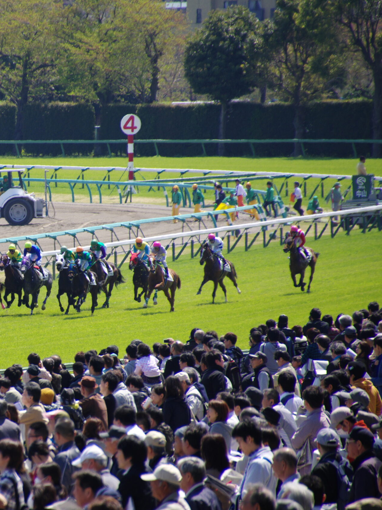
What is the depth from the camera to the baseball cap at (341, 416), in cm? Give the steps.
Edges: (330, 427), (350, 410)
Real size across the line of sight ≈ 25.1 cm
Size in pixels = √((350 − 330)² + (427 − 410)²) = 26 px
Focal length ≈ 8550 px
Distance = focal length × real size / size in pixels = 8550 × 25.1 / 26 = 8254.0 cm
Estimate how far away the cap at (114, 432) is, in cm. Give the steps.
Edges: (99, 433), (126, 434)
Real size across the line of sight ≈ 26.8 cm
Size in pixels = √((126 − 99)² + (434 − 433)²) = 27 px
Distance = focal length × real size / size in pixels = 8550 × 26.8 / 27 = 8486.7 cm
